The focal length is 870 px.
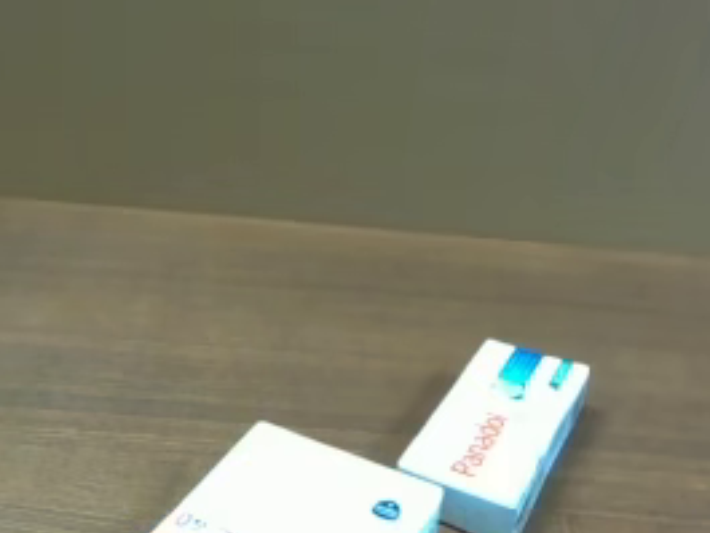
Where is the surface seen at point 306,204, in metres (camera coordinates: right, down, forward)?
(-0.036, -0.043, 0.619)

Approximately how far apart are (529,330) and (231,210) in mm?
228

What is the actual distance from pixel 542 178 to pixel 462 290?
10.7cm

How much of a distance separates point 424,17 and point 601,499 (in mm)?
313

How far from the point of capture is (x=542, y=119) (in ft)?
1.928

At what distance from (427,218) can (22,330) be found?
0.290 m

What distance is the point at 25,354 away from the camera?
441mm

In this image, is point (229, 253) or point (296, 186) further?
point (296, 186)

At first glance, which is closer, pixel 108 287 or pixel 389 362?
pixel 389 362

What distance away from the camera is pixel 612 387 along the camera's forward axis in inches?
18.67

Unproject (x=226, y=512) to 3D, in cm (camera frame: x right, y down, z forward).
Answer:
(-4.6, 8.7, 30.2)

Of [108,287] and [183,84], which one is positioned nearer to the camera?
[108,287]

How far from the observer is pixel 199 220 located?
0.611 m

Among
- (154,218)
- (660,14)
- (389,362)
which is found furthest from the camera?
(154,218)

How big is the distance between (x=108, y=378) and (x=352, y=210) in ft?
0.804

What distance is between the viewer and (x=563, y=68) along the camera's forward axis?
573 mm

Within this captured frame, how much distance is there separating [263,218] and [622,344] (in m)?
0.253

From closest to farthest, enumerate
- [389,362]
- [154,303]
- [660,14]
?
[389,362] < [154,303] < [660,14]

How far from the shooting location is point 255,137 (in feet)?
1.964

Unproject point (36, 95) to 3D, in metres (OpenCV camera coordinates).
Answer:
(-0.223, -0.120, 0.588)

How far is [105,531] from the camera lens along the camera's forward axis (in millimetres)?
334

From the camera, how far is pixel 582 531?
371mm

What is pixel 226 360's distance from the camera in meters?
0.459
